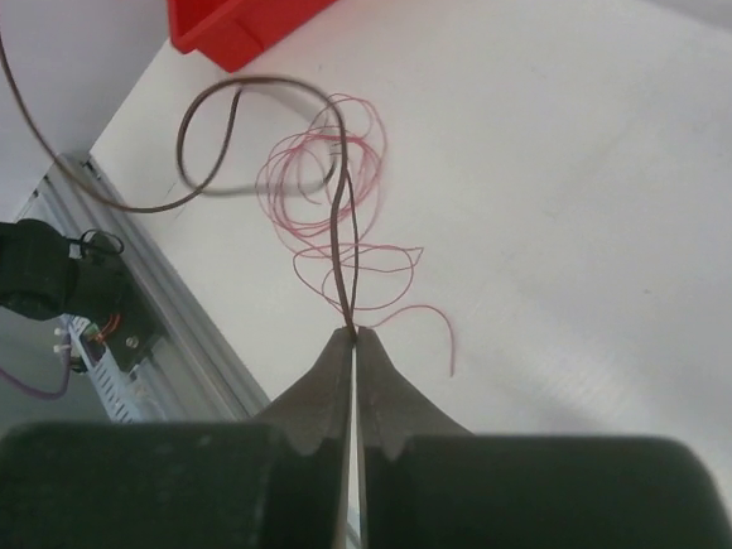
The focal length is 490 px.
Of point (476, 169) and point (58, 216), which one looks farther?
point (58, 216)

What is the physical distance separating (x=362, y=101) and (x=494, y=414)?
31.6cm

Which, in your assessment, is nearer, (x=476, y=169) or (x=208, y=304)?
(x=476, y=169)

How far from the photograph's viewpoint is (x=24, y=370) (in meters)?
0.64

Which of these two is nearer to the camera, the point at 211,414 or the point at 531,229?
the point at 531,229

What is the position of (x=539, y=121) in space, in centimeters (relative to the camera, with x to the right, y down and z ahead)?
(14.0, -12.3, 39.8)

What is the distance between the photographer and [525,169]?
15.46 inches

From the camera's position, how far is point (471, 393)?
36.4cm

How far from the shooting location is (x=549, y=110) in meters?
0.40

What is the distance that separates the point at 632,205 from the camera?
35.0 centimetres

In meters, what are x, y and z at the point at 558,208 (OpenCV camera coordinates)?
(0.146, -0.050, 0.373)

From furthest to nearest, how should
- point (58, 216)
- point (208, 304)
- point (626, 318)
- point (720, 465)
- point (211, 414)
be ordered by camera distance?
point (58, 216) > point (208, 304) > point (211, 414) > point (626, 318) > point (720, 465)

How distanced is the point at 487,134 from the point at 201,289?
12.72 inches

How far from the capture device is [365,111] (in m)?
0.48

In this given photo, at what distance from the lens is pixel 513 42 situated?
1.404ft

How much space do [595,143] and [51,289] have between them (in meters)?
0.50

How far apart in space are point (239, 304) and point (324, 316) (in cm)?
10.2

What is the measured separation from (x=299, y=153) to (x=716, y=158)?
13.83 inches

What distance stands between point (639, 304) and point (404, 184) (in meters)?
0.21

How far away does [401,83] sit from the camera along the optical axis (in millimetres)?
469

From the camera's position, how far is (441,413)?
0.281 feet

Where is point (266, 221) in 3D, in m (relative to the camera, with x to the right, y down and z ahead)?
(-0.100, -0.055, 0.499)

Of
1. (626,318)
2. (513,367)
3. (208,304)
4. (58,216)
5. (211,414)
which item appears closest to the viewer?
(626,318)
